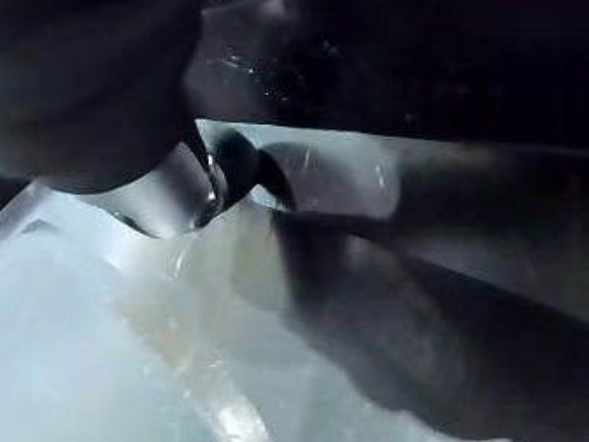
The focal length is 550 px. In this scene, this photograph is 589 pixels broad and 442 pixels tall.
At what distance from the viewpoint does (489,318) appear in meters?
0.10

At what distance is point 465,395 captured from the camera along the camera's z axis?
0.304 ft

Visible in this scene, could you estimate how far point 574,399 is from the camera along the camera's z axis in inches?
3.38

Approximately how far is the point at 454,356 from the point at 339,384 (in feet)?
0.08

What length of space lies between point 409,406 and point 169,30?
7.2 cm

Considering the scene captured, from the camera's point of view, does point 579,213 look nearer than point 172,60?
No

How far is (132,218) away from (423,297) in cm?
5.7

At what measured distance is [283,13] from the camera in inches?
4.06

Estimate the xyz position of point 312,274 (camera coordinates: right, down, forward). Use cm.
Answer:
(0.4, 1.2, 12.3)

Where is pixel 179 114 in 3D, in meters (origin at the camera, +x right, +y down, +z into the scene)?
(-0.018, -0.017, 0.087)

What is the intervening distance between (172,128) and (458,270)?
61 mm

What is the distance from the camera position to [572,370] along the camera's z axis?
0.09 m

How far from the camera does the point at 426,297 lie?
11.0 centimetres

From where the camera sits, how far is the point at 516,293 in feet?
0.34

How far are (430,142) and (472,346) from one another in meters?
0.04

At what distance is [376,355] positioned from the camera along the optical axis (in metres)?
0.11

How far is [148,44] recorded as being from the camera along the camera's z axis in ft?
0.22

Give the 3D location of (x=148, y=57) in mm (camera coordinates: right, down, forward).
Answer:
(-18, -20, 68)

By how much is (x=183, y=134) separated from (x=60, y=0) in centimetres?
3.8

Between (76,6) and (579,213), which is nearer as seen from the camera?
(76,6)
